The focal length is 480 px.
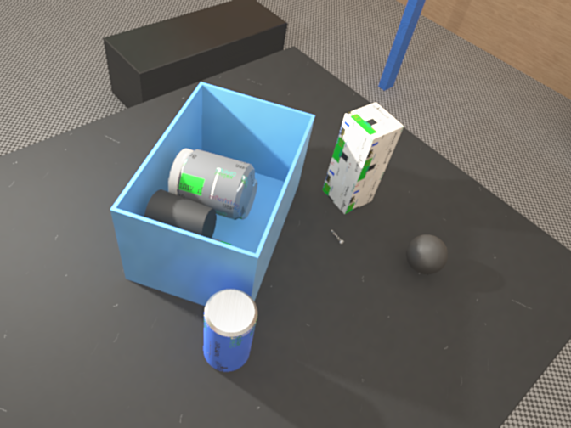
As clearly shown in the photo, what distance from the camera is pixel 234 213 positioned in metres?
0.710

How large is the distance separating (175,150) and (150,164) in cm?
9.1

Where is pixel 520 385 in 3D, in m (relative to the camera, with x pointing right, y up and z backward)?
(0.349, -0.256, -0.719)

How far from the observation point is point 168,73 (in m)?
2.125

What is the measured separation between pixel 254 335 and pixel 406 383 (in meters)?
0.231

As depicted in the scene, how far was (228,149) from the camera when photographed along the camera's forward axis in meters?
0.887

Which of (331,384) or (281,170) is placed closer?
(331,384)

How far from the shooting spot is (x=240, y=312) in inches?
23.36

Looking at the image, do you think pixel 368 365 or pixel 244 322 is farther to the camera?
pixel 368 365

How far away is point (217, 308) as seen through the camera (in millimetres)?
592

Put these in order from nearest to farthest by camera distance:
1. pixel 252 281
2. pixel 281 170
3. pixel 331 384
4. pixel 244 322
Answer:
pixel 244 322 < pixel 252 281 < pixel 331 384 < pixel 281 170

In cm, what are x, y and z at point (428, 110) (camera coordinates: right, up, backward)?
(78.7, 56.9, -265.2)

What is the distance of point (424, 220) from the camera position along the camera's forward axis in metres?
0.902

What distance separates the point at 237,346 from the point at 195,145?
40.5 cm

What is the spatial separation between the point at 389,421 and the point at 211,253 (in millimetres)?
337

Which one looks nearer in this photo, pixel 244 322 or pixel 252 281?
pixel 244 322

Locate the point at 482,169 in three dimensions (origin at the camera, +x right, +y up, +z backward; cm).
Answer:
(97.8, 22.2, -240.4)

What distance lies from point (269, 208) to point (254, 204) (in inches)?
1.14

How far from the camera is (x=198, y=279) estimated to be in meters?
0.673

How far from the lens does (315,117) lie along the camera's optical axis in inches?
41.30

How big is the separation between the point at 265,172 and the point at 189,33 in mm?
1615

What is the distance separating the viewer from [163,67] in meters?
2.083

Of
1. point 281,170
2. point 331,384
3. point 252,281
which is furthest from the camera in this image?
point 281,170
